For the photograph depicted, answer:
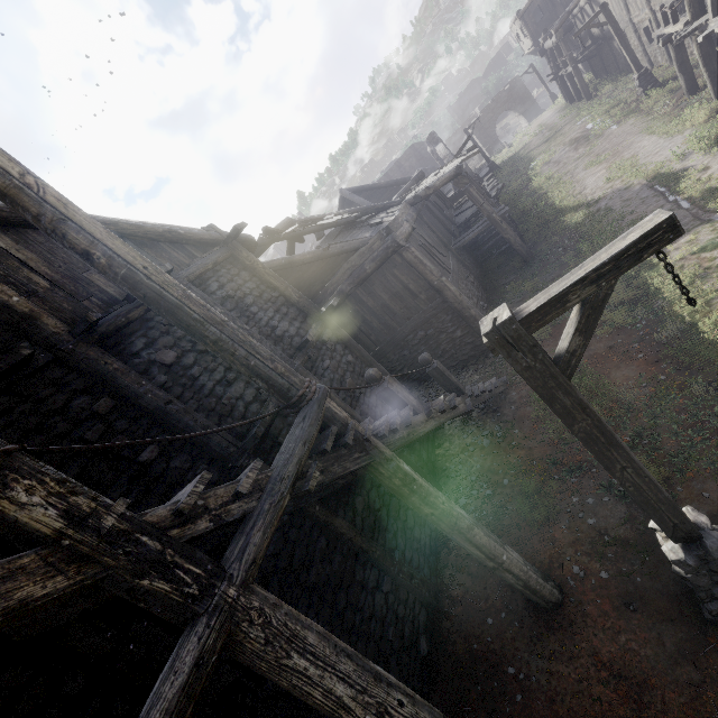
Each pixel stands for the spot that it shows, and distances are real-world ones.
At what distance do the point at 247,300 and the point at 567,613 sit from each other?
819 centimetres

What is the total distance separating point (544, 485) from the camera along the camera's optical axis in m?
7.32

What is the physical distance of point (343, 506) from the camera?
6.65m

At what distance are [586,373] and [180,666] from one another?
917 cm

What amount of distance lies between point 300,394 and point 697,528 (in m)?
4.71

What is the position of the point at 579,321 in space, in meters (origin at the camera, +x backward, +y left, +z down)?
(-3.00, -1.84, -0.31)

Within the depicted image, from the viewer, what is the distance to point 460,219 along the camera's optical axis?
2036cm

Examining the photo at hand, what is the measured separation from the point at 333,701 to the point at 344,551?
11.5ft

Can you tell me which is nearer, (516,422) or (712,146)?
(516,422)

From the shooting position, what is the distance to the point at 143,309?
240 inches

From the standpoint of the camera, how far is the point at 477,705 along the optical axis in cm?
531

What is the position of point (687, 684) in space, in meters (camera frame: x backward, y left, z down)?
(-4.14, -3.79, 3.76)

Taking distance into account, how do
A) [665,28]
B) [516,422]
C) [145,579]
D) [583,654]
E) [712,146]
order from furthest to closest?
1. [665,28]
2. [712,146]
3. [516,422]
4. [583,654]
5. [145,579]

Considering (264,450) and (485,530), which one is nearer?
(485,530)

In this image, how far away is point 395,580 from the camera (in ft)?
21.4

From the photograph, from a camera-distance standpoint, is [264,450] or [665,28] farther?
[665,28]

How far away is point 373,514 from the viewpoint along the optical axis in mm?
7008

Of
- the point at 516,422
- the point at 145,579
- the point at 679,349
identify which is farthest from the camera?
the point at 516,422

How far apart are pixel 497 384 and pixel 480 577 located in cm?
468

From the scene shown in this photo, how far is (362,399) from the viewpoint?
8.97 meters

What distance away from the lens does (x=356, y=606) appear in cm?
575

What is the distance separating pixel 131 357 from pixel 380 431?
402cm

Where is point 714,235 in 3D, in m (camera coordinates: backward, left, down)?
(-8.57, -8.48, -2.96)
